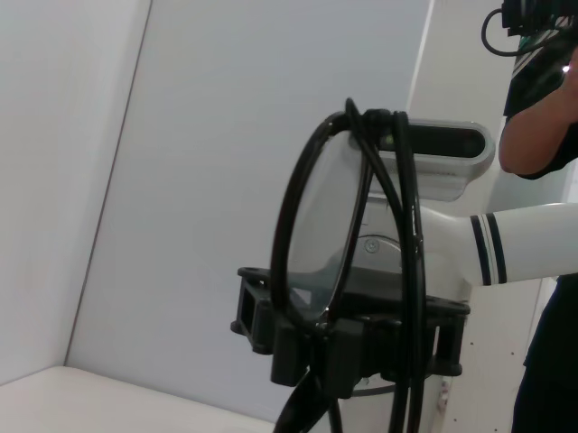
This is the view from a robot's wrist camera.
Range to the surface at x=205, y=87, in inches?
roughly 30.3 in

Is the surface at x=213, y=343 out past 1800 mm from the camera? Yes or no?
no

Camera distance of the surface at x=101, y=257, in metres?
roughly 0.768 m

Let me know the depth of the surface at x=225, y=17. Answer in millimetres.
roughly 775 mm

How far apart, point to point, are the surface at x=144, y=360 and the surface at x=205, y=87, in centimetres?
roughly 38.7 cm

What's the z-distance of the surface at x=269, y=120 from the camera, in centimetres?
roughly 75.5 cm

